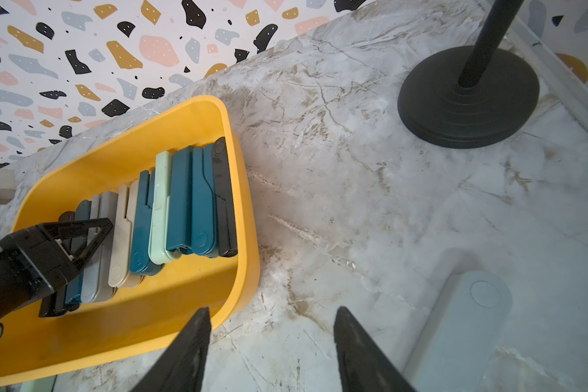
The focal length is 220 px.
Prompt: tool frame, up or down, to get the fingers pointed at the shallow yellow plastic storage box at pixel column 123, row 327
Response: Down.

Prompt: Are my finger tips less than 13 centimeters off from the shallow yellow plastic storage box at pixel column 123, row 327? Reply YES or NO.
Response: NO.

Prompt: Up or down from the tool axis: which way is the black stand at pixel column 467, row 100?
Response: Up.

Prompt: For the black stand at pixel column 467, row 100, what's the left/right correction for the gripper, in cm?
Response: 18.9 centimeters right.

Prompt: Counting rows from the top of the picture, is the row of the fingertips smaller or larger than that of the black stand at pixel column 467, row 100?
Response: Larger.

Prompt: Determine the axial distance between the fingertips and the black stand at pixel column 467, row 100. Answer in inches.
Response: 6.7 inches.

